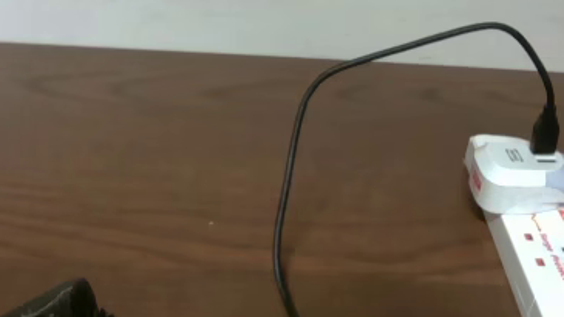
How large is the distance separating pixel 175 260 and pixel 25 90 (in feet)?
1.011

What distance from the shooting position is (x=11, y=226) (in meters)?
0.363

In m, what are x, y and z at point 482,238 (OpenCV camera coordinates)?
(0.139, 0.056, 0.335)

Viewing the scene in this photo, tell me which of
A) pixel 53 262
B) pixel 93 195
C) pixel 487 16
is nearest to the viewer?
pixel 53 262

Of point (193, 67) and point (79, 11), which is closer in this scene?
point (193, 67)

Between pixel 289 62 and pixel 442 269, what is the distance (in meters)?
0.344

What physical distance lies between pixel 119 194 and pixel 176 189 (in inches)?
1.61

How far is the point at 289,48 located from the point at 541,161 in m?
0.369

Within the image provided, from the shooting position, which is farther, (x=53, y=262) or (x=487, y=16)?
(x=487, y=16)

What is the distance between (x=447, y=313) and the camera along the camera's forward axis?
0.287 m

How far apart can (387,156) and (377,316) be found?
164 millimetres

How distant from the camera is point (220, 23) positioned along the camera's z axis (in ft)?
2.005

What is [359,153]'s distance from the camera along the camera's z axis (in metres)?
0.425

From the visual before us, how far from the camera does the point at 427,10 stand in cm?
57.1

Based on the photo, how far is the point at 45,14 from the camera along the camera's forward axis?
626 millimetres

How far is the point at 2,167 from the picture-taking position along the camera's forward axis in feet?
1.381

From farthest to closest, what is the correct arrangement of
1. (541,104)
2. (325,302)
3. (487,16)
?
1. (487,16)
2. (541,104)
3. (325,302)

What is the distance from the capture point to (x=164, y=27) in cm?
62.0

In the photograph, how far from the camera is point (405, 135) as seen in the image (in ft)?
1.465

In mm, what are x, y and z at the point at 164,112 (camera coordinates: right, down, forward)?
(-110, -45, 492)

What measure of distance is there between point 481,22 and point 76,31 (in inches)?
19.33

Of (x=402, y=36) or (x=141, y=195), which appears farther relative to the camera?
(x=402, y=36)

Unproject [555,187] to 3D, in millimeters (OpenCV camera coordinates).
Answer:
(181, 20, 314)
